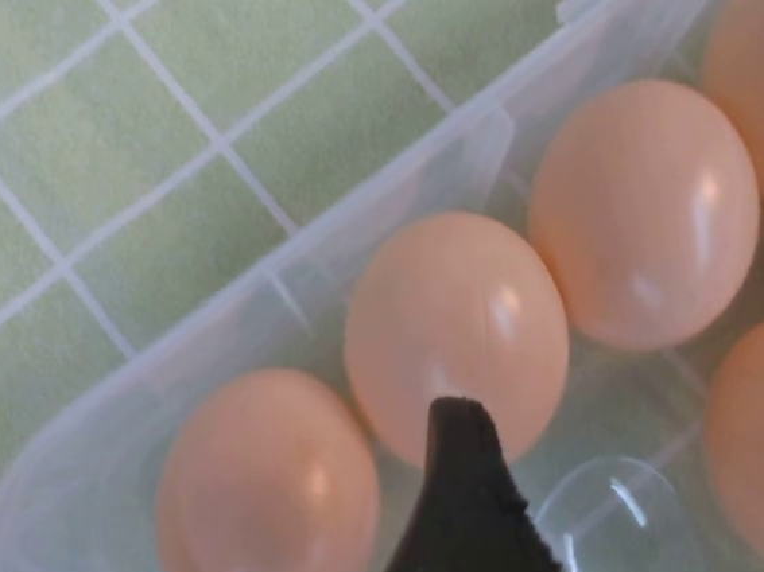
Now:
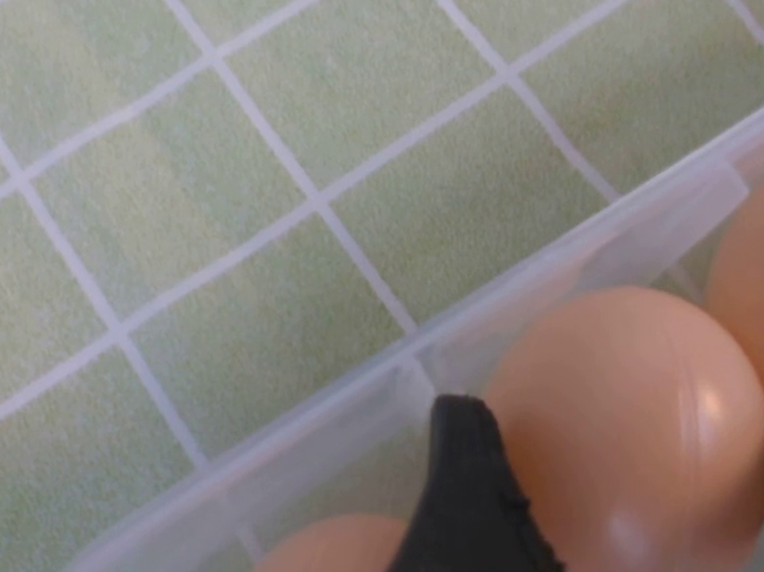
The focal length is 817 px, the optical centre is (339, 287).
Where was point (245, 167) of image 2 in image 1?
[157, 117]
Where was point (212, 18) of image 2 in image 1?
out of view
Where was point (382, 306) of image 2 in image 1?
[279, 227]
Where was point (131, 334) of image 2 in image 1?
[73, 267]
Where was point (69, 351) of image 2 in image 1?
[23, 285]
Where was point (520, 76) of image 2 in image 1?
[384, 21]
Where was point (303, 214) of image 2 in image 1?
[209, 155]
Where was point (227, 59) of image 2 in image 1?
[132, 22]
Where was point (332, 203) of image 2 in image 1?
[232, 144]
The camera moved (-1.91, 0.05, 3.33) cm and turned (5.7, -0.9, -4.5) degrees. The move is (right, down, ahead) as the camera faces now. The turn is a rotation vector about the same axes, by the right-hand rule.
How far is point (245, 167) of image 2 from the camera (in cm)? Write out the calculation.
Same point in image 1: (157, 117)
Lens distortion: small
Without the rotation = (157, 117) rotated by (-5.7, 0.9, 4.5) degrees = (184, 188)
Shift in x = 184 - 245 = -61 px
Pixels from centre = 184 - 339 = -155 px
Depth = (focal length · move right - pixels from centre · move ahead) / shift = (817 · (-1.91) - (-155) · 3.33) / (-61) = (-1560.47 - (-516.15)) / (-61) = -1044.32 / (-61) = 17.1 cm
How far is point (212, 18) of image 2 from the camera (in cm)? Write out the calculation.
Same point in image 1: out of view, so can't triangulate
Depth by eye ≈ 17.9 cm
